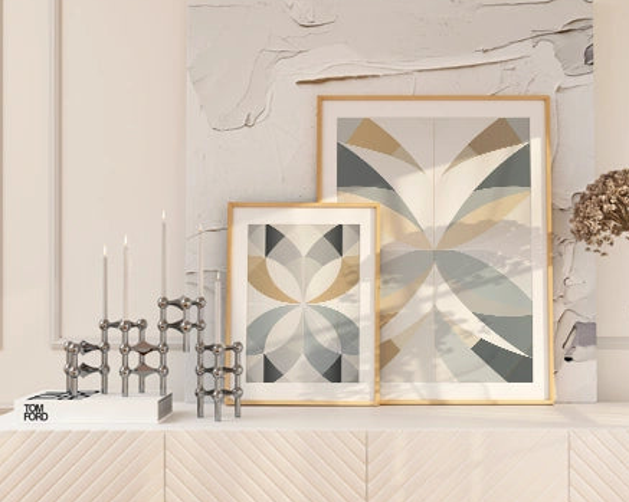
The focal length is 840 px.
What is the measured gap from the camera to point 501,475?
191 centimetres

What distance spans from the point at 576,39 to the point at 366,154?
2.20 feet

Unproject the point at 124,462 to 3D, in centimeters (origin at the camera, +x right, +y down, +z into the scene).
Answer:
(-44, 49, 196)

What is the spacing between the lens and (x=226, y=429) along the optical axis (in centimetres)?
196

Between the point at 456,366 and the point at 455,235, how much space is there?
36cm

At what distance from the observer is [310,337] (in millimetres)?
2315

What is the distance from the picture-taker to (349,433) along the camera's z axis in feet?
6.32

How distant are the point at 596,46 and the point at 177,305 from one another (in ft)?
4.52

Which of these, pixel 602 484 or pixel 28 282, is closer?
pixel 602 484

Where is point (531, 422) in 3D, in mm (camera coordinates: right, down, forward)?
(531, 418, 2024)

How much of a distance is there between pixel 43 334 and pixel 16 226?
319 millimetres

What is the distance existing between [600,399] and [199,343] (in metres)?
1.14

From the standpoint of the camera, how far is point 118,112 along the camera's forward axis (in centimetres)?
247

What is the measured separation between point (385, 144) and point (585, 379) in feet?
2.82

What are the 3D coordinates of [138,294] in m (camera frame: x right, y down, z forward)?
(-0.50, 0.12, 2.44)

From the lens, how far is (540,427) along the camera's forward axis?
1.94 metres

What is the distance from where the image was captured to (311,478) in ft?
6.32

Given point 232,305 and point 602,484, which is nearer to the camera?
point 602,484

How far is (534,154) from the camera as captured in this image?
2340 mm

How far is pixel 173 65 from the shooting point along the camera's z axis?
2.46m
